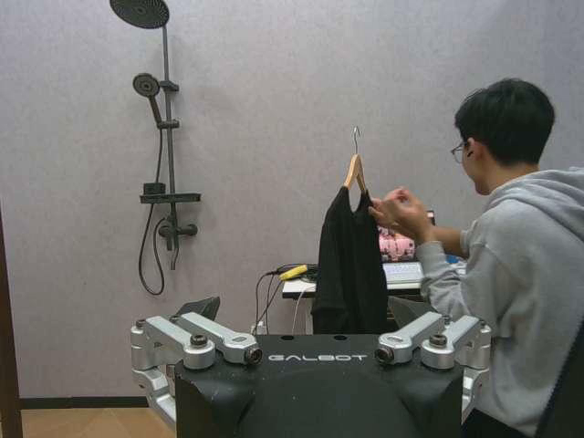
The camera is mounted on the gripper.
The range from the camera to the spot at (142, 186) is 73.1 in.
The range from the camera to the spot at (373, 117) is 69.6 in.
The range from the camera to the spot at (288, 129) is 70.7 in.
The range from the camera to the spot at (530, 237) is 25.8 in.
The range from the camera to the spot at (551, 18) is 65.0 in.
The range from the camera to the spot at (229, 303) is 73.2 in.
